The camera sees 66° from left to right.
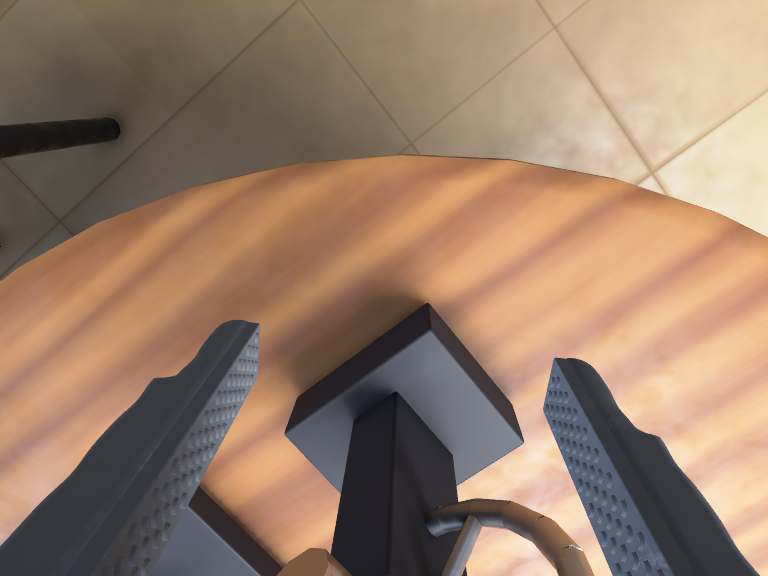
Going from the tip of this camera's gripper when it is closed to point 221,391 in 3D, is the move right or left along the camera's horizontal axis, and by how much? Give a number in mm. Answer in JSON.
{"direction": "left", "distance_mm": 41}

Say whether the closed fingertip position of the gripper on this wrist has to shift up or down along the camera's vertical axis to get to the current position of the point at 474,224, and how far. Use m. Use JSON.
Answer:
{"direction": "up", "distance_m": 0.064}

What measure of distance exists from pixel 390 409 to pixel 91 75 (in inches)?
40.69

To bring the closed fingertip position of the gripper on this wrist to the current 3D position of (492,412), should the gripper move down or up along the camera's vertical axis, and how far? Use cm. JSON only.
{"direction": "down", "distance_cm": 5.6}

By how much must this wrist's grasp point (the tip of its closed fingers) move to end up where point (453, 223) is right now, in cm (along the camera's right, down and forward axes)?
(4.0, -6.5, 22.5)

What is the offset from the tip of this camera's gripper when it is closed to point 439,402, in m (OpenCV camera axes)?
(0.029, 0.049, 0.205)

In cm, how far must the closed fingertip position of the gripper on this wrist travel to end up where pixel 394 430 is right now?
17.0

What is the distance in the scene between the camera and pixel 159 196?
1.163 meters

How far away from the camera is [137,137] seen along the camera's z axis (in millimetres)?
1129

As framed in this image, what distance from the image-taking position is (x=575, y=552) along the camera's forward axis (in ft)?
0.691

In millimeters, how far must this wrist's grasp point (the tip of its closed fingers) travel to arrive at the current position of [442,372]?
203

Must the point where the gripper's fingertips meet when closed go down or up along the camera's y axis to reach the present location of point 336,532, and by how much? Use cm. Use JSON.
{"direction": "down", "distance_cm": 9.3}

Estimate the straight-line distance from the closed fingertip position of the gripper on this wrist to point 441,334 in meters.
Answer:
0.207

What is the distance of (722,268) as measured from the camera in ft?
1.291

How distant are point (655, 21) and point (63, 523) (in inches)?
46.74

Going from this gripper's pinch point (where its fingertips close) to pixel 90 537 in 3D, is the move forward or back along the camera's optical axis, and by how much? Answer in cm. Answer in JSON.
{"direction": "back", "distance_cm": 8.4}

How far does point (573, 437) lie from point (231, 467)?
0.371 metres

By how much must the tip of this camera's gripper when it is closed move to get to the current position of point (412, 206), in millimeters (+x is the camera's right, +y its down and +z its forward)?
(13, -75, 222)

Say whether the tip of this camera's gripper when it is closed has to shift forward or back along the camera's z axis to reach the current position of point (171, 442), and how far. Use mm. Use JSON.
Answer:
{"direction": "back", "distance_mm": 60}

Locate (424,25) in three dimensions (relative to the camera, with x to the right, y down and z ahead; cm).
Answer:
(7.1, -46.3, 104.8)
